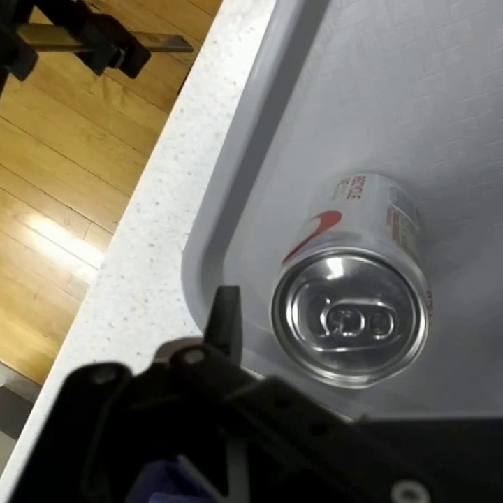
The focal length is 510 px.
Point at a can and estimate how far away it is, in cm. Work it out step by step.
Position in the image: (351, 295)
Endpoints: (282, 262), (431, 297)
Apparent span = √((431 - 282)² + (297 - 262)²) = 153 px
Real span ≈ 5.2 cm
Depth = focal length × real span / apparent span = 510 × 5.2 / 153 = 17.3 cm
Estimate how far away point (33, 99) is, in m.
1.223
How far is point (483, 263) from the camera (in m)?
0.267
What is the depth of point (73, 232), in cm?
134.9
